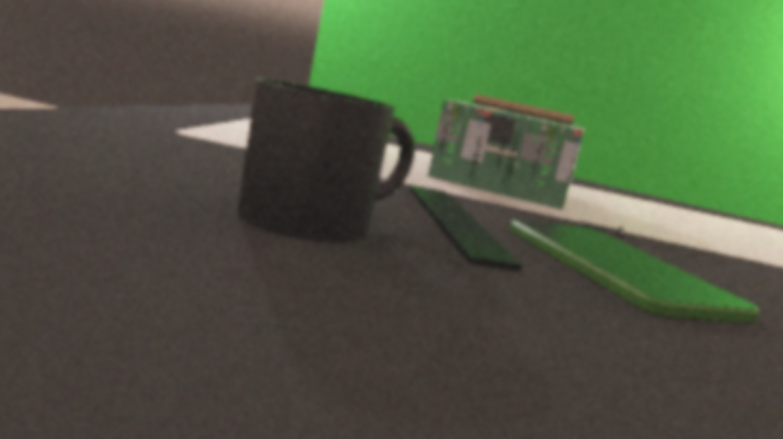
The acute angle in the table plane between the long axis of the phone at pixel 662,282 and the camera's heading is 21°.
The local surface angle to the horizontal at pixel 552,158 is 90°.
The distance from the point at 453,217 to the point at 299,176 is 14.3 centimetres.
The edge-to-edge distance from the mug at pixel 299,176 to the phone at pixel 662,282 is 8.5 centimetres.
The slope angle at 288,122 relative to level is 89°.
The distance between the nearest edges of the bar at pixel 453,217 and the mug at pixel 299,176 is 3.4 centimetres.
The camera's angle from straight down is 78°.
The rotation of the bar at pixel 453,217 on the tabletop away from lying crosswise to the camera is 82°.
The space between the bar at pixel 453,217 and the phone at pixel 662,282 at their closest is 2.4 centimetres.
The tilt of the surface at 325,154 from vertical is 1°.
